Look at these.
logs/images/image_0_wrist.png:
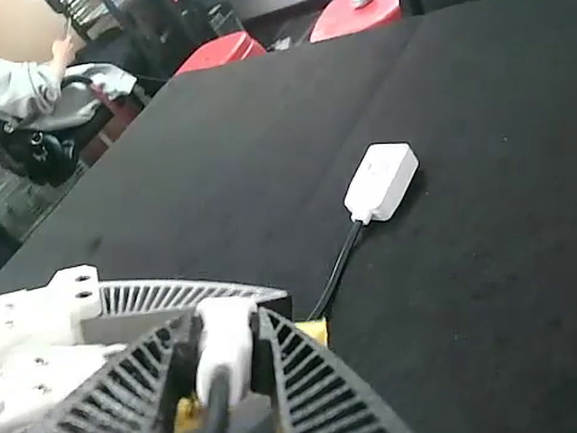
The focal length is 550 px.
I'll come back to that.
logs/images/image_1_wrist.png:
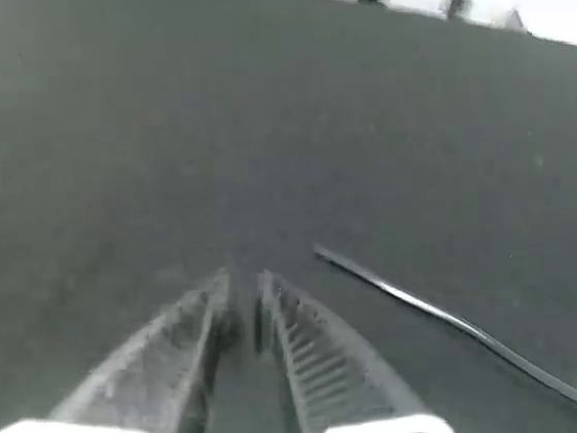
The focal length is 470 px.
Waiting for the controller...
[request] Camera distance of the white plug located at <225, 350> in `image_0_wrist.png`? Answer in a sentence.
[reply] The camera is 0.113 m from the white plug located at <225, 350> in `image_0_wrist.png`.
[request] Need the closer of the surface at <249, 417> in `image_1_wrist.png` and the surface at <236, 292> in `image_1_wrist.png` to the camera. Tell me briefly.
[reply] Going with the surface at <249, 417> in `image_1_wrist.png`.
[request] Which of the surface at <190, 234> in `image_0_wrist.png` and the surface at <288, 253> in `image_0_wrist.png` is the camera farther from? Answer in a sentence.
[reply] It would be the surface at <190, 234> in `image_0_wrist.png`.
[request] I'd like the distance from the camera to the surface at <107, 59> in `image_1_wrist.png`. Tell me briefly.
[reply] Approximately 0.301 m.
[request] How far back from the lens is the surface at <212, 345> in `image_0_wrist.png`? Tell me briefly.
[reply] 0.115 m or so.
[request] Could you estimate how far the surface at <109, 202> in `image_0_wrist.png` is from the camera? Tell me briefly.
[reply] Depth: 0.592 m.
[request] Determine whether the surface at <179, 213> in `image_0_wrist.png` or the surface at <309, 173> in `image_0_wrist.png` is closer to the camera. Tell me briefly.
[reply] Closer: the surface at <309, 173> in `image_0_wrist.png`
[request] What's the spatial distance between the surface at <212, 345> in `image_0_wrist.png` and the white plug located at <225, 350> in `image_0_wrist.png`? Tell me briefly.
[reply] Somewhere around 0.004 m.
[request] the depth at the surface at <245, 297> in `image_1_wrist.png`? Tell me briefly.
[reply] Maybe 0.206 m.
